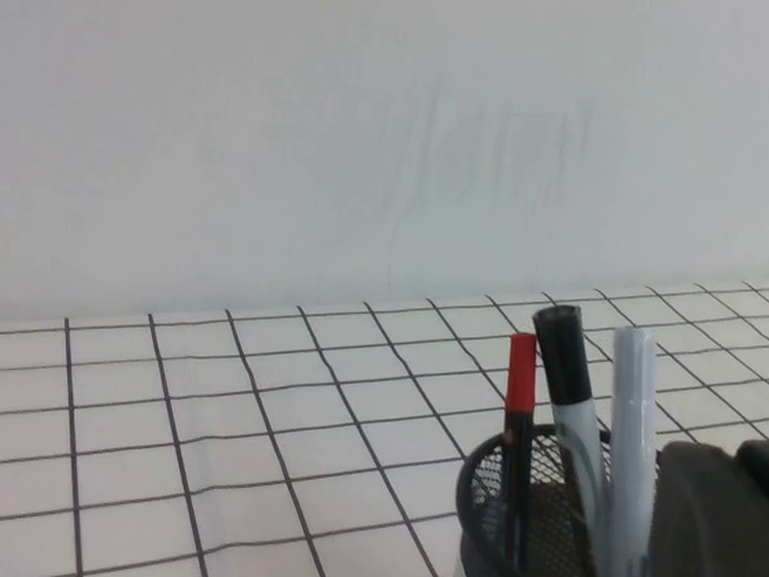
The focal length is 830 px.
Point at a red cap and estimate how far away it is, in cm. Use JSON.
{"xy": [521, 352], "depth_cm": 29.1}
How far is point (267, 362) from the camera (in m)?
0.521
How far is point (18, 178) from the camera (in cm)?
48.4
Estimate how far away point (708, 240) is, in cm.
68.1
